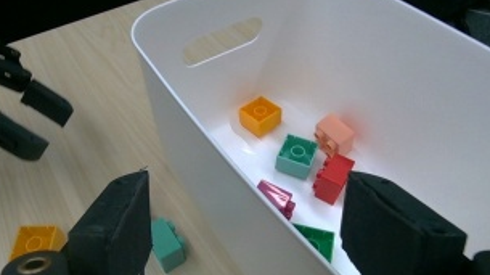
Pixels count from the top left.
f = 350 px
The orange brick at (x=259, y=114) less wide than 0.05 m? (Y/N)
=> Y
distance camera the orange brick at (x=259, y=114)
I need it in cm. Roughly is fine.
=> It's roughly 35 cm from the lens.
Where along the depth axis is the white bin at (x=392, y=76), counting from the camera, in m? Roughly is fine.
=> I'd estimate 0.28 m.
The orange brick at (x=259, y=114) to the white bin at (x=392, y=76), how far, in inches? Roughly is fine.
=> Around 5 in.
